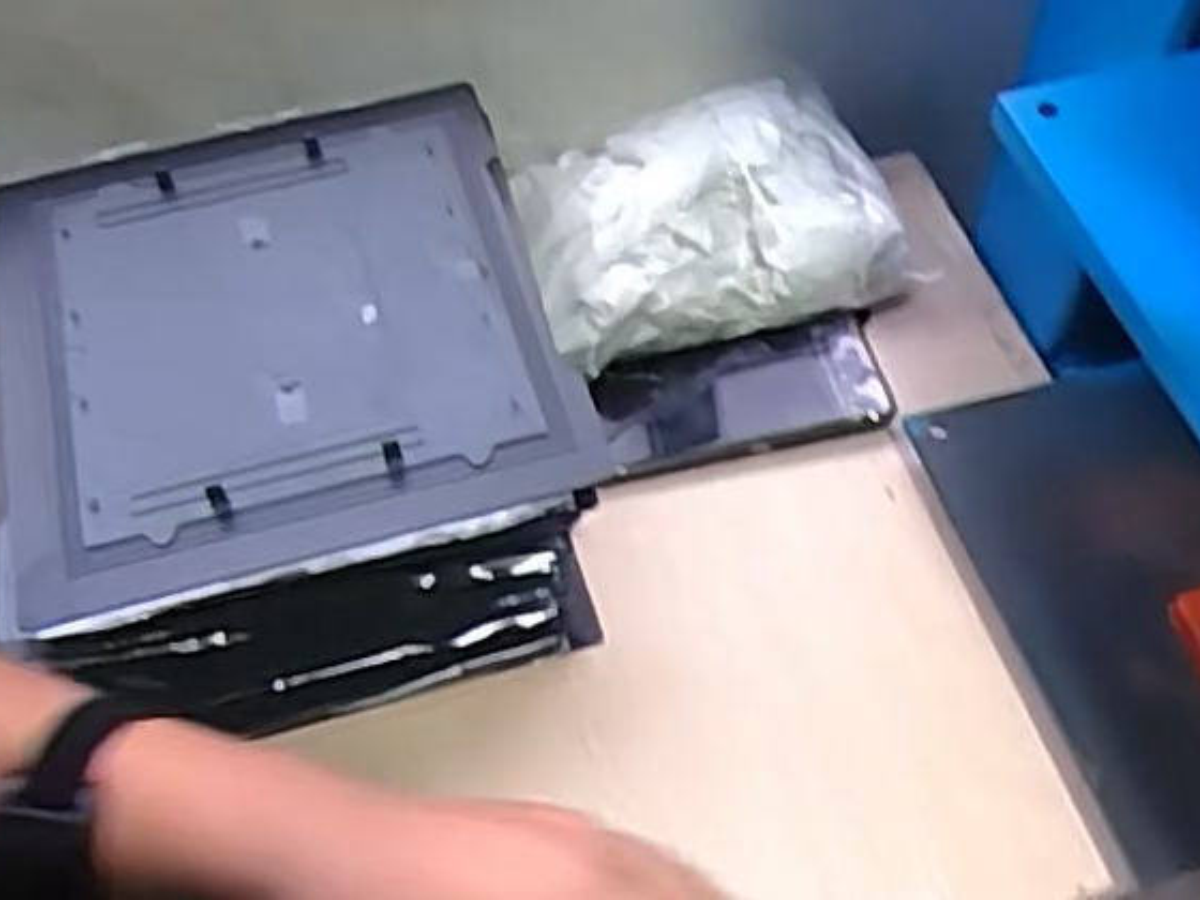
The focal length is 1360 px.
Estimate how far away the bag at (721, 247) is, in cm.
71.9
